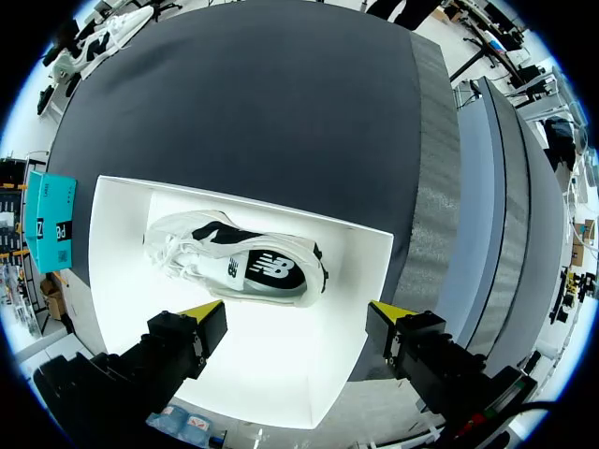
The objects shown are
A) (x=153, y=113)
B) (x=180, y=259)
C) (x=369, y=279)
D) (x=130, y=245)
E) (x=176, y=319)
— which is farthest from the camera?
(x=153, y=113)

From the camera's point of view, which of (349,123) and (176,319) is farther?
(349,123)

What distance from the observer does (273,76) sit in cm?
29.5

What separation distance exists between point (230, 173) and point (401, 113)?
13.50 inches

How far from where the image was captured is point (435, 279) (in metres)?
0.319

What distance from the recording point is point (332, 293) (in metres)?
0.310

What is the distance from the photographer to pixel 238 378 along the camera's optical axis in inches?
11.92

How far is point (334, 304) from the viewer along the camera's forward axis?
0.297 m

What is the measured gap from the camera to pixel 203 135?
0.299 meters

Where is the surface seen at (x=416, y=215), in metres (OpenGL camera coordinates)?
(0.216, 0.025, -0.311)

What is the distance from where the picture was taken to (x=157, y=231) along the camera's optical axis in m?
0.247

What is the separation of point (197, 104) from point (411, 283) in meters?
0.538

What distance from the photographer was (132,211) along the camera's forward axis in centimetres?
25.5

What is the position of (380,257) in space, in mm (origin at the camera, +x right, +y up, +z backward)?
(82, -28, -182)

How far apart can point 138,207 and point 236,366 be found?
13.92 inches

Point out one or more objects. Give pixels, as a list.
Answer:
- white cardboard shoebox (123,271)

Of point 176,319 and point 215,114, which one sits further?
point 215,114

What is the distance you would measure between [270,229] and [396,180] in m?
0.231
